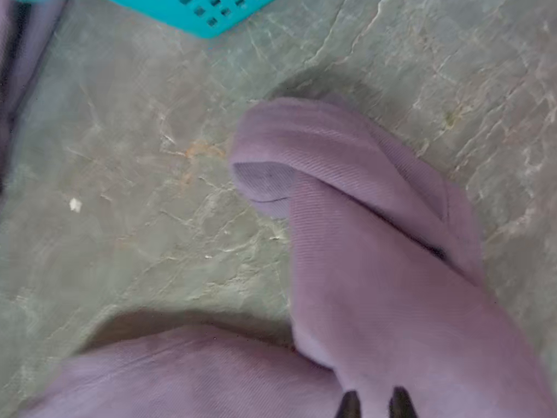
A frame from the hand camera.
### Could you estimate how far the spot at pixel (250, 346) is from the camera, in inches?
8.3in

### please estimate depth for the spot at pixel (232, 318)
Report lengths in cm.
23.2cm

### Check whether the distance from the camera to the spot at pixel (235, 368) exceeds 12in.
no

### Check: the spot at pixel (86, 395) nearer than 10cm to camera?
no

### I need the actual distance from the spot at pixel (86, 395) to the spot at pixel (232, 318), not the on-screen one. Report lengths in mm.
83mm

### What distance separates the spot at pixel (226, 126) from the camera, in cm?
25.4cm

